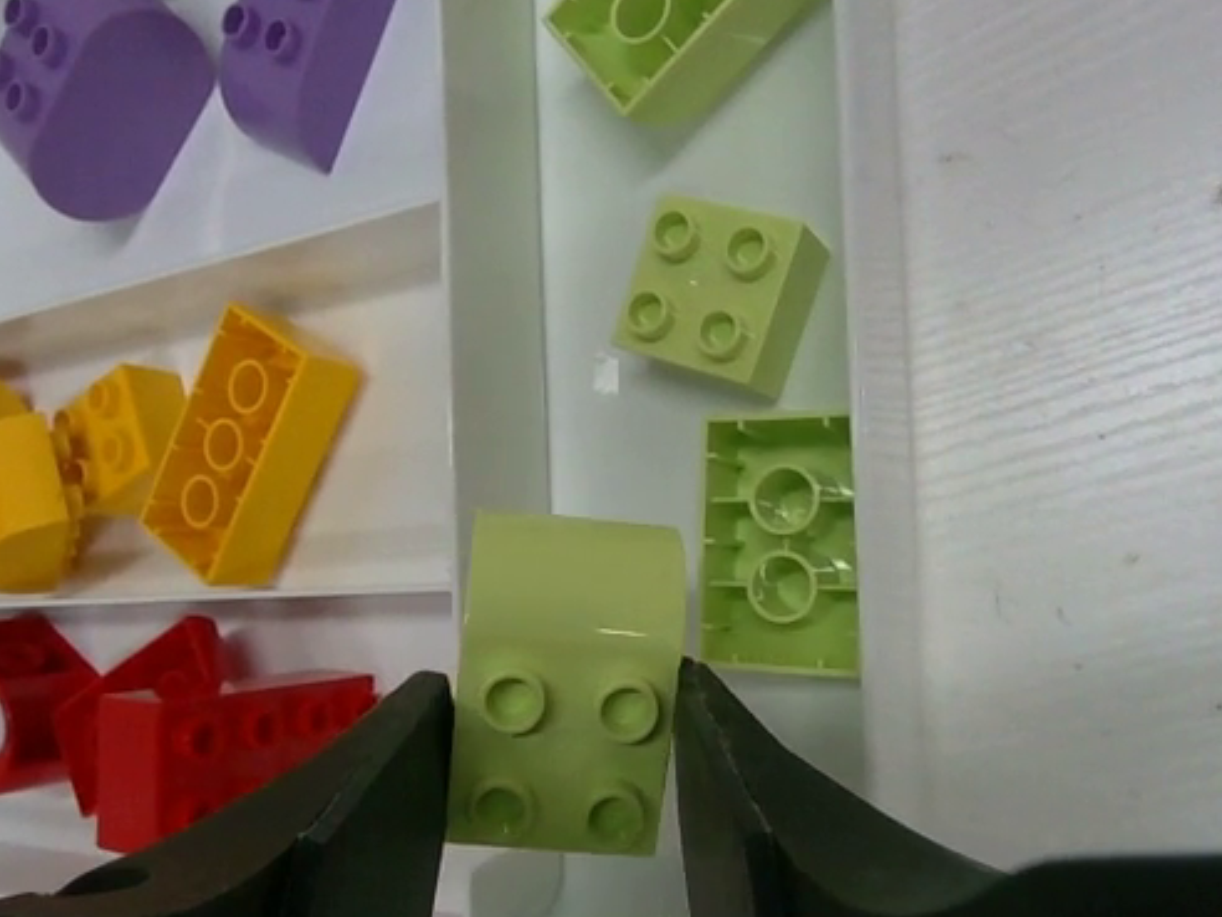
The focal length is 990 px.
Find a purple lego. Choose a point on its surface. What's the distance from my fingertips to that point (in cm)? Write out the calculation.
Where the fingertips would meet: at (561, 688), depth ≈ 14.9 cm
Purple lego: at (98, 80), depth ≈ 25.2 cm
Ahead = object depth − fingertip depth = 25.2 − 14.9 = 10.3 cm
Right of the fingertips ≈ -12.4 cm
Down from the fingertips ≈ -14.4 cm
Straight-line distance = √(ahead² + right² + down²) = √(10.3² + (-12.4)² + (-14.4)²) = 21.6 cm
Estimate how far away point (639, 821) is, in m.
0.140
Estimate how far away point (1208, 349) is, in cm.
17.0
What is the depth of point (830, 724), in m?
0.197
